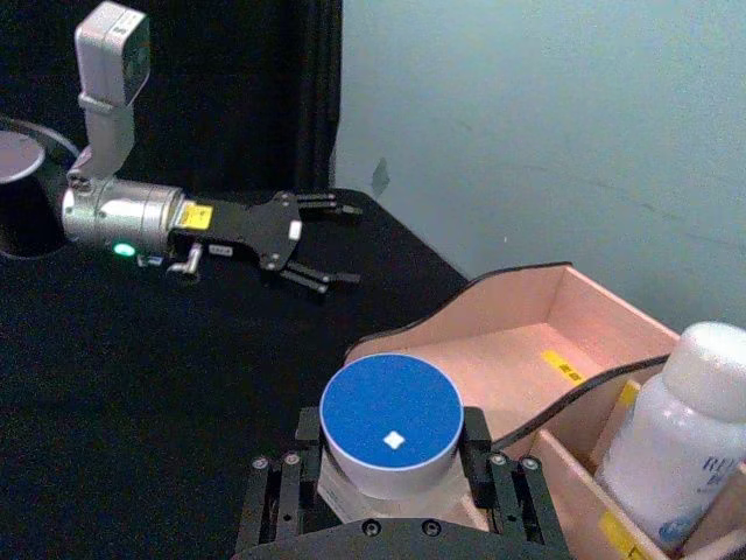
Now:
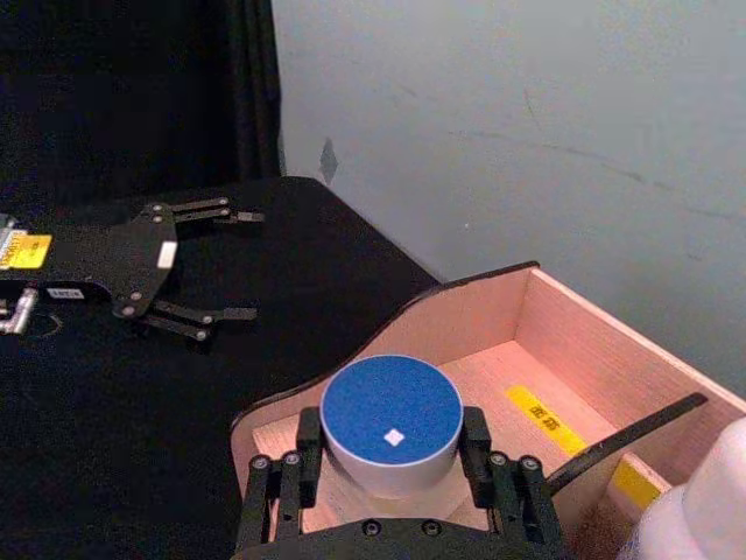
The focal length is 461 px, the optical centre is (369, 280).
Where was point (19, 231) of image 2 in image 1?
[190, 201]
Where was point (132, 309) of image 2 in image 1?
[273, 265]
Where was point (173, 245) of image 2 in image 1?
[298, 223]
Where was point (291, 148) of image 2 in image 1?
[343, 165]
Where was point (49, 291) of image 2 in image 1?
[210, 247]
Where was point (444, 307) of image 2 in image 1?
[501, 286]
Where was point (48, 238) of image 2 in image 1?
[210, 208]
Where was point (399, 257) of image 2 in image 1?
[441, 264]
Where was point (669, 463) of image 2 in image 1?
hidden
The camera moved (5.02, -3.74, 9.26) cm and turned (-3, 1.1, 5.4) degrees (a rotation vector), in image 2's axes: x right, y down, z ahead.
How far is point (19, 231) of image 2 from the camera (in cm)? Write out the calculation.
Match in image 1: (190, 201)
Lens distortion: small
Corrected for the turn = (190, 201) rotated by (3, -1.1, -5.4) degrees = (170, 193)
Shift in x = 170 - 19 = 151 px
Pixels from centre = 170 - 369 = -199 px
Depth = (focal length × move right - pixels from centre × move ahead) / shift = (461 × 5.02 - (-199) × 9.26) / 151 = (2314.22 - (-1842.74)) / 151 = 4156.96 / 151 = 27.5 cm
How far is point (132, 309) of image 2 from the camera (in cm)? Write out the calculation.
Match in image 1: (273, 265)
Lens distortion: small
Corrected for the turn = (273, 265) rotated by (3, -1.1, -5.4) degrees = (261, 250)
Shift in x = 261 - 132 = 129 px
Pixels from centre = 261 - 369 = -108 px
Depth = (focal length × move right - pixels from centre × move ahead) / shift = (461 × 5.02 - (-108) × 9.26) / 129 = (2314.22 - (-1000.08)) / 129 = 3314.3 / 129 = 25.7 cm
